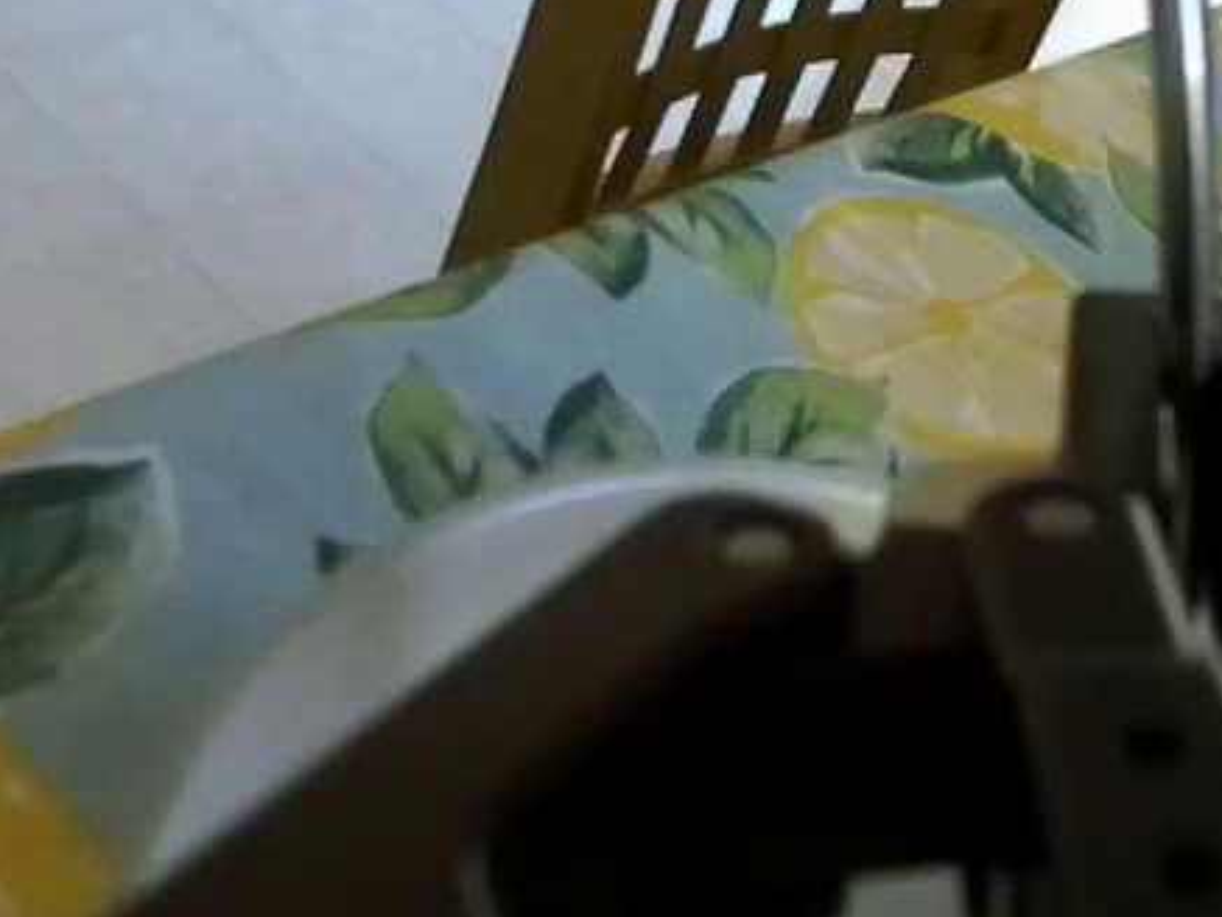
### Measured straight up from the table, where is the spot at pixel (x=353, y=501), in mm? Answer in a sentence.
Its height is 0 mm.

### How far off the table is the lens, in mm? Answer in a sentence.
The camera is at 187 mm.

